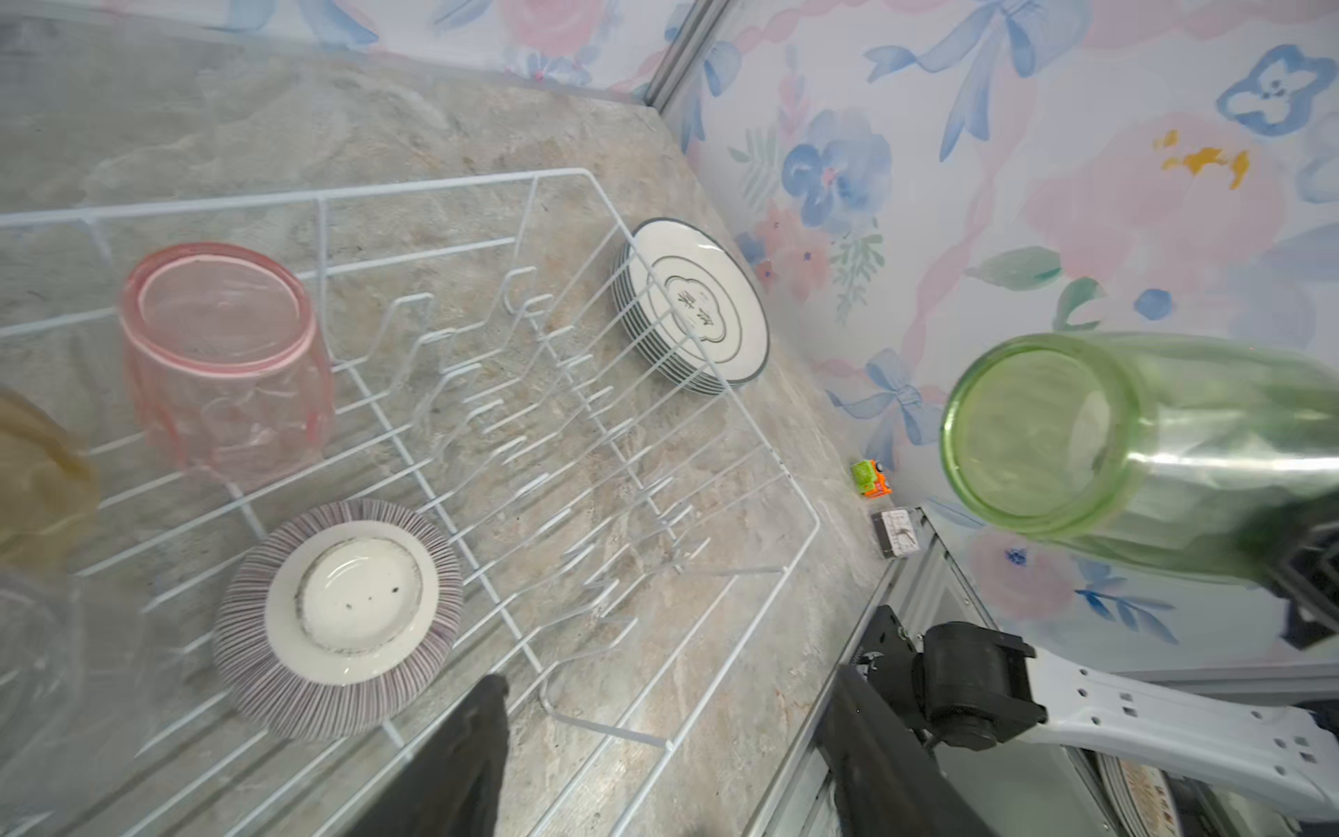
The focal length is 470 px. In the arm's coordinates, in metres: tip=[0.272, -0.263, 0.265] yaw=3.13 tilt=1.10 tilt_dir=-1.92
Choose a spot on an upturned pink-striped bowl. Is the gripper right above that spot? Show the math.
Upturned pink-striped bowl: pixel (341, 623)
Where the gripper would land: (420, 719)
Gap right in the image: about -0.054 m
Gap up in the image: about 0.034 m
Image right, in the arm's axes = (cos(yaw), sin(yaw)) = (cos(3.13), sin(3.13)) = (-1.000, 0.012)
Image up, in the arm's axes = (-sin(yaw), cos(yaw)) = (-0.012, -1.000)
Move = gap right * image right + gap up * image up = -0.054 * (-1.000, 0.012) + 0.034 * (-0.012, -1.000) = (0.054, -0.035) m
Goal = tip + move = (0.272, -0.263) + (0.054, -0.035) = (0.326, -0.298) m
Distance to move = sqrt(0.054^2 + (-0.035)^2) = 0.064 m
Lined up (within 0.02 m)? 0.064 >= 0.02, so no
